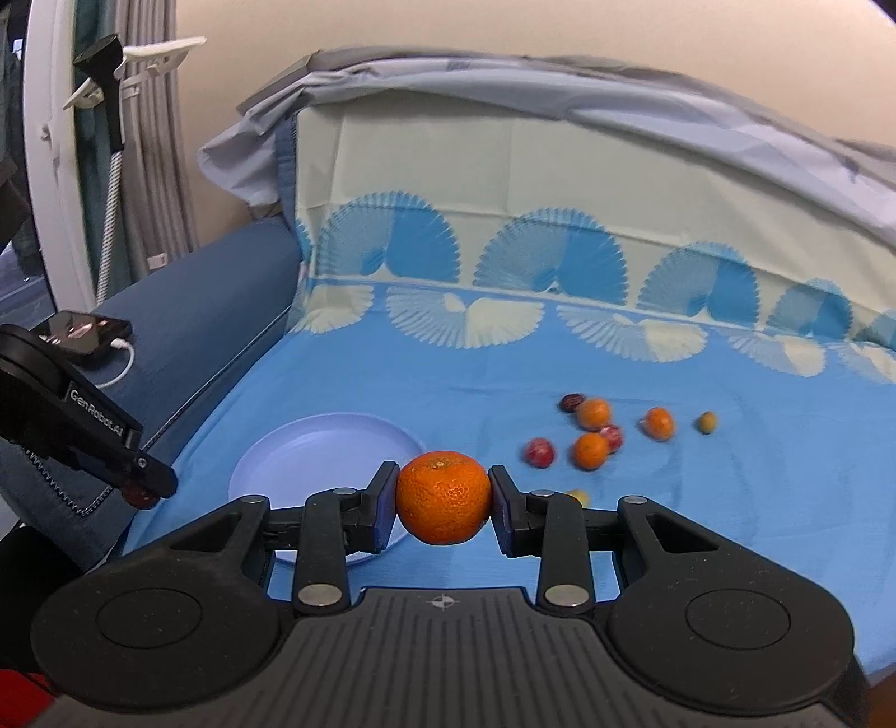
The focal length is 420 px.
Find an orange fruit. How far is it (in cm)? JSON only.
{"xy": [443, 491], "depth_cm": 12.1}
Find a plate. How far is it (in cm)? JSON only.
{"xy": [309, 456], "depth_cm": 42.1}
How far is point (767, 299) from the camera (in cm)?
63.7
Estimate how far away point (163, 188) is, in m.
0.814
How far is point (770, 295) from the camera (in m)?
0.632
